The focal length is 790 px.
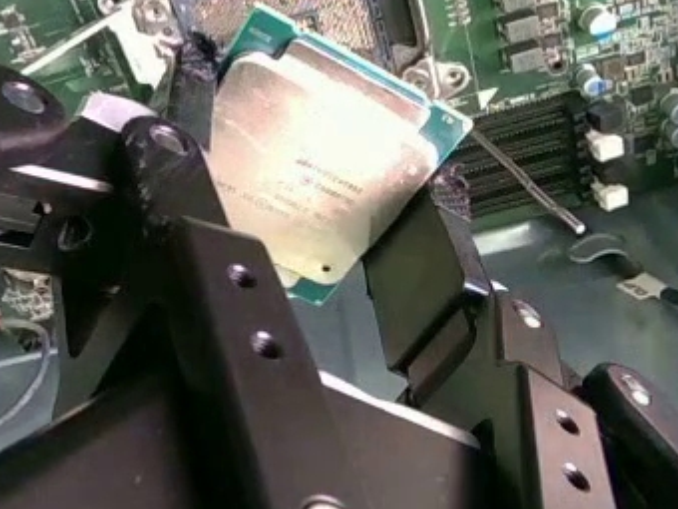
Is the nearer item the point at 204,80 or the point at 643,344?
the point at 204,80

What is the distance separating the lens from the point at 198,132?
0.411ft

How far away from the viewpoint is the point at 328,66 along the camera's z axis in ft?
0.452

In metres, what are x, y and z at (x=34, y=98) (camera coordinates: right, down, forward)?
(-0.040, -0.021, 0.100)

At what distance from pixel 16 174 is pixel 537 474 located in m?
0.072

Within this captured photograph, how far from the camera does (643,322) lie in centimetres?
25.0

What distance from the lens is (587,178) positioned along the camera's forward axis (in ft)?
0.894

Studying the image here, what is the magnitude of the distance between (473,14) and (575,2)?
3.1cm

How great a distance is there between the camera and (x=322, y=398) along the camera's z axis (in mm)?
80

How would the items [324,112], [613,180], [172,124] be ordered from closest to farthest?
[172,124], [324,112], [613,180]

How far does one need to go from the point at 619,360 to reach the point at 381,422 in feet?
0.555

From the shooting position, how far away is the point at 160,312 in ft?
0.291

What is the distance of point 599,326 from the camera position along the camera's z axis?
0.830 ft

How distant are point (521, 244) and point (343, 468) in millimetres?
225

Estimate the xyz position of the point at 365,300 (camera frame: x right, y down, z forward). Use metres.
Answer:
(0.009, 0.016, 0.282)

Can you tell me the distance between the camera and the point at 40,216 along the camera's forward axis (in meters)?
0.107

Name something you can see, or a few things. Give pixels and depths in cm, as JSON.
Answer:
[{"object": "cpu", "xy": [310, 164], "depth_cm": 14.4}]

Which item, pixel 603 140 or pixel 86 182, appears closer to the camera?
pixel 86 182
